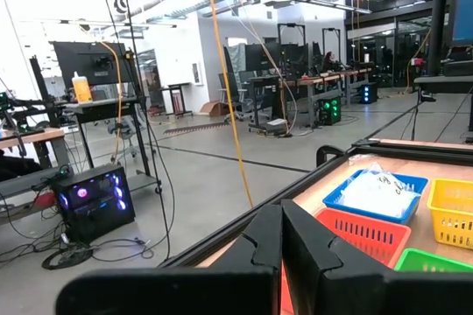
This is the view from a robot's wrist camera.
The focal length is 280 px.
Q1. The gripper must shift which way to line up with the blue basket at x=419, y=182, left or right?
A1. right

Q2. Along the viewing direction, how far away is the blue basket at x=419, y=182? Give it in mm. A rough figure will do.
A2. 449

